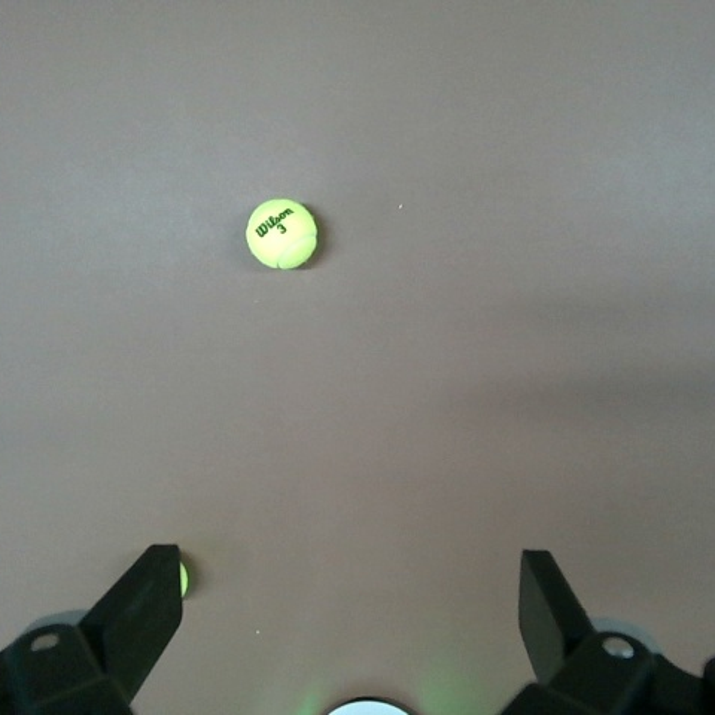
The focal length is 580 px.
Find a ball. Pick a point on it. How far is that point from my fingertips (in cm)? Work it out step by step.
Where the fingertips would meet: pixel (351, 582), depth ≈ 16.4 cm
Ball: pixel (280, 233), depth ≈ 54.9 cm
Ahead = object depth - fingertip depth = 54.9 - 16.4 = 38.5 cm
Right of the fingertips ≈ -9.1 cm
Down from the fingertips ≈ -18.7 cm
Straight-line distance = √(ahead² + right² + down²) = √(38.5² + (-9.1)² + (-18.7)²) = 43.8 cm
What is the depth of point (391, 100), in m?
0.583
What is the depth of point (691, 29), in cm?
56.7
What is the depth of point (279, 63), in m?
0.577
